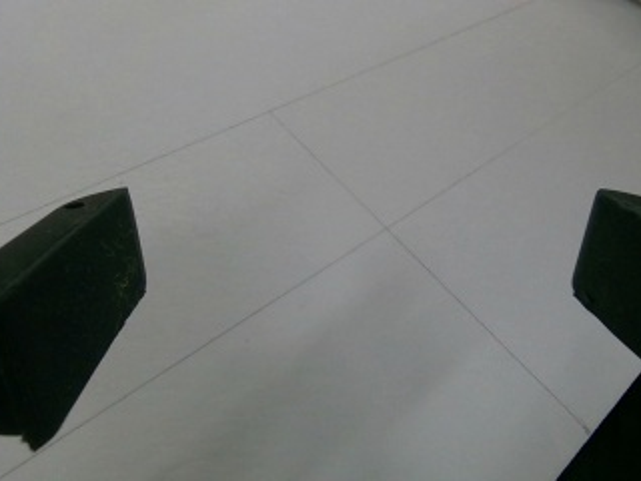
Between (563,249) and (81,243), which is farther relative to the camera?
(563,249)

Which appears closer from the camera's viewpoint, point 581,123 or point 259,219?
point 259,219

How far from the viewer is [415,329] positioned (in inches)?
6.58

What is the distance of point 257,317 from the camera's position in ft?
0.538

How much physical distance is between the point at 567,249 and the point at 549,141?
7.1 centimetres

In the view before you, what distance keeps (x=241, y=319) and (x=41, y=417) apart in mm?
102

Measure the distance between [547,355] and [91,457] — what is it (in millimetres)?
163

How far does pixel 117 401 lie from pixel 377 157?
0.504ft

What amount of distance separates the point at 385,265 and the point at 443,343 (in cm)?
3.9

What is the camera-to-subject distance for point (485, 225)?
0.655ft

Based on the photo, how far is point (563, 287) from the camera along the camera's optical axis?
184mm

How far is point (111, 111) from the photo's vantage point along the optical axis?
0.218 meters

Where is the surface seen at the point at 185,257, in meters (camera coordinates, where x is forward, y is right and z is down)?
(0.175, -0.054, 0.007)

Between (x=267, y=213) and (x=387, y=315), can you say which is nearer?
(x=387, y=315)

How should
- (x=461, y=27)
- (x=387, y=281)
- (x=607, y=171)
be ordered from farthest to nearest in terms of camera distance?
(x=461, y=27) > (x=607, y=171) > (x=387, y=281)

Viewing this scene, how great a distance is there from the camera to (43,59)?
0.772ft

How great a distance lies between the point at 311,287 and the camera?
17.3cm

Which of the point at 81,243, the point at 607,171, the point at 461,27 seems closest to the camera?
the point at 81,243

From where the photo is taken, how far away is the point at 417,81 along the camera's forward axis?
25.5 centimetres

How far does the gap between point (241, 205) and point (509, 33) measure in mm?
232

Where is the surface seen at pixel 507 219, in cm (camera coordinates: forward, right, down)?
(20.3, 8.9, -1.0)

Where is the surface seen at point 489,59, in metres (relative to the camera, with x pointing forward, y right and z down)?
(0.275, 0.109, -0.116)

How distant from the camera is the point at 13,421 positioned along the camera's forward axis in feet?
0.191
